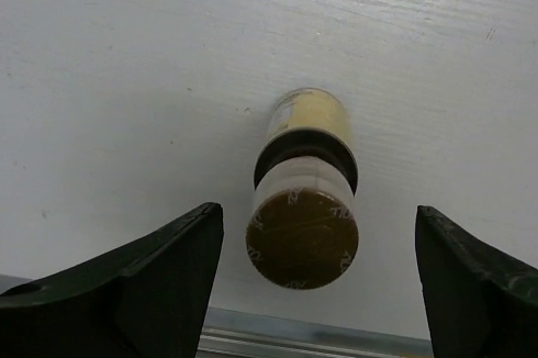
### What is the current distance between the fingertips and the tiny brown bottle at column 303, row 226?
Around 4 cm, I'd say.

